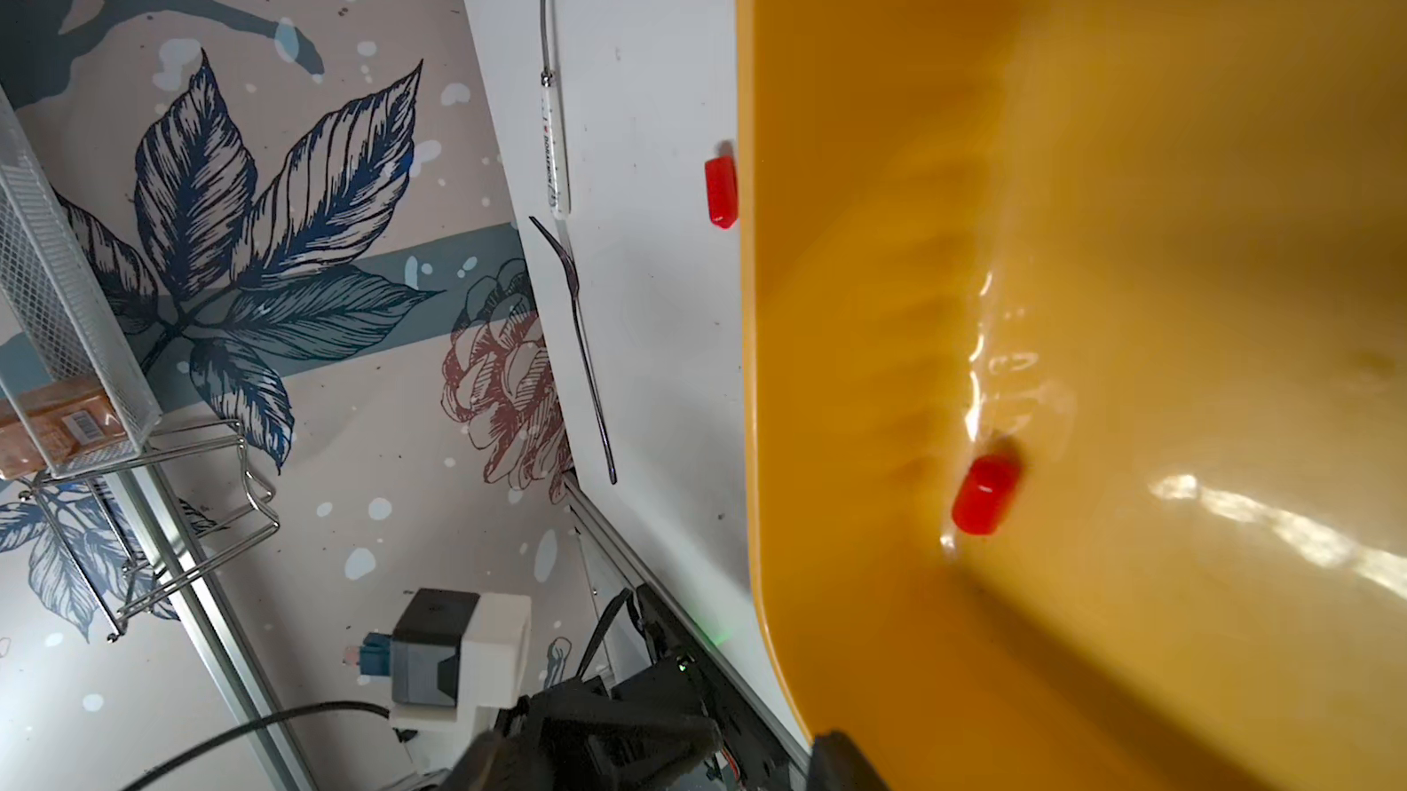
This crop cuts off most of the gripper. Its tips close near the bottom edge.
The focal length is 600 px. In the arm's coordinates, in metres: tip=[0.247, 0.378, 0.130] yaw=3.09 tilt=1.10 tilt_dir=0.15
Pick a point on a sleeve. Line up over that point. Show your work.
Sleeve: at (988, 493)
Spot straight below the gripper: (1103, 512)
Error right in the picture ≈ -0.022 m
Error up in the picture ≈ -0.010 m (as if seen from straight overhead; perspective puts the point's pixel above the landing spot)
Picture right, in the arm's axes = (cos(yaw), sin(yaw)) = (cos(3.09), sin(3.09)) = (-0.999, 0.052)
Picture up, in the arm's axes = (-sin(yaw), cos(yaw)) = (-0.052, -0.999)
Move = error right × picture right + error up × picture up = -0.022 × (-0.999, 0.052) + (-0.010) × (-0.052, -0.999) = (0.022, 0.009) m
Target = tip + move = (0.247, 0.378) + (0.022, 0.009) = (0.269, 0.387) m
Distance to move = √(0.022² + 0.009²) = 0.024 m
Already lined up (within 0.02 m)? 0.024 ≥ 0.02, so no
